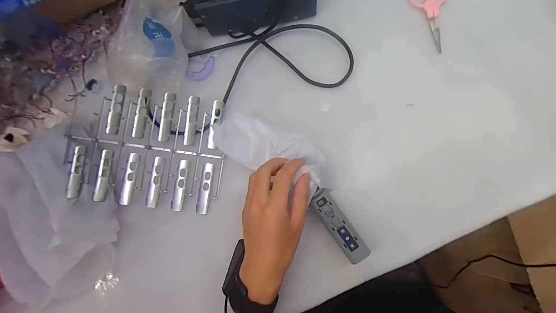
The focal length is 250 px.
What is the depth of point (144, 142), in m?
0.368
